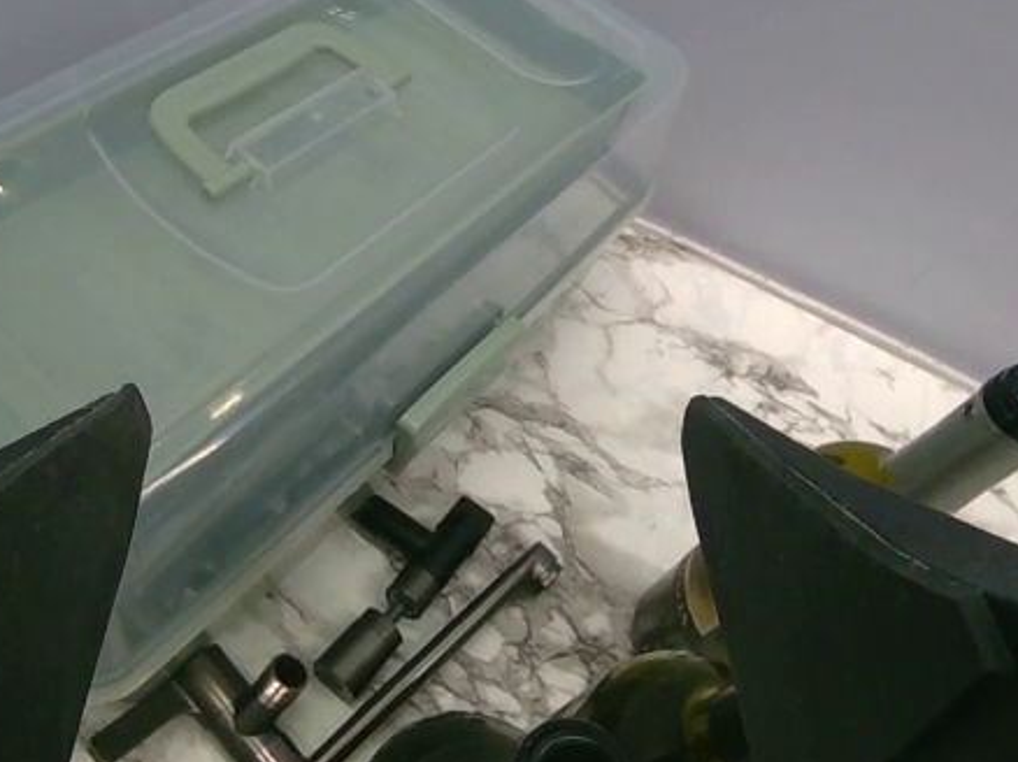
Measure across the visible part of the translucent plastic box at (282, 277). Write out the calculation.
Actual size: about 22.6 cm
Endpoints: (94, 59), (424, 443)
Size in the image = sqrt((424 - 94)^2 + (443 - 59)^2) = 506 px
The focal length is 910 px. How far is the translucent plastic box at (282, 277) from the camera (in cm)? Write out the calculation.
Depth = focal length * actual size / size in the image = 910 * 22.6 / 506 = 40.6 cm
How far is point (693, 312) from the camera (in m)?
0.67
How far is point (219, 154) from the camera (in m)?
0.38
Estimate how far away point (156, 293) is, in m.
0.34
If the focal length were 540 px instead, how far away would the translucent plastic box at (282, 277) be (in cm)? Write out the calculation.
Depth = focal length * actual size / size in the image = 540 * 22.6 / 506 = 24.1 cm
